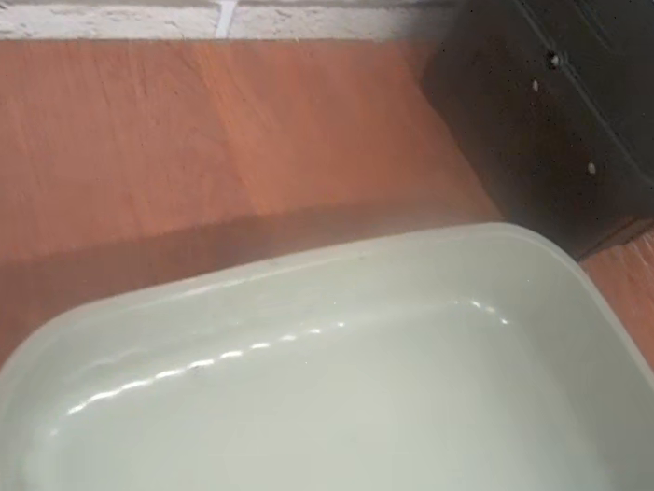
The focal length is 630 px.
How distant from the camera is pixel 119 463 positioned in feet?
0.954

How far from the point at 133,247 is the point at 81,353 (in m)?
0.095

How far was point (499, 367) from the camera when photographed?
0.400m

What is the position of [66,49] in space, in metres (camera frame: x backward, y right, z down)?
(-0.412, -0.174, -0.120)

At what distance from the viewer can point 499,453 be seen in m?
0.369

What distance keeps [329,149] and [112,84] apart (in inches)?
6.06

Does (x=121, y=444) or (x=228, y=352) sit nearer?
(x=121, y=444)

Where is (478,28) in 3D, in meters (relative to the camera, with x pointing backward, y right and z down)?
(-0.451, 0.103, -0.139)

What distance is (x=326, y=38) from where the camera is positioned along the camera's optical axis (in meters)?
0.536

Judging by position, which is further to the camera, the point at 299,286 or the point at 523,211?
the point at 523,211

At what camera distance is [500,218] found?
482 millimetres

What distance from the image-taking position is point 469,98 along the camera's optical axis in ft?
1.573

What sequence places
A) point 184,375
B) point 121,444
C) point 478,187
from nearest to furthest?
point 121,444, point 184,375, point 478,187

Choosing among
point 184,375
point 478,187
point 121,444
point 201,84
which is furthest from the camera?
point 478,187

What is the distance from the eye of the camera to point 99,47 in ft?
1.389

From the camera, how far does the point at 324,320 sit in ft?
1.191

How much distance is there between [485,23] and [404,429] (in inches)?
10.34

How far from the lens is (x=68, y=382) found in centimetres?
28.2

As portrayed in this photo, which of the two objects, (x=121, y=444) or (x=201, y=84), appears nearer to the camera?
(x=121, y=444)

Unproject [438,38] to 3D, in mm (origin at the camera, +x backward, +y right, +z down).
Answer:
(-565, 94, -167)

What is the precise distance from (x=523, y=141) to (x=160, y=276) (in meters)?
0.260

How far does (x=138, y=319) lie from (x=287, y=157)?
7.36 inches

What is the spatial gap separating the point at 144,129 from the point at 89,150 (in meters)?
0.039
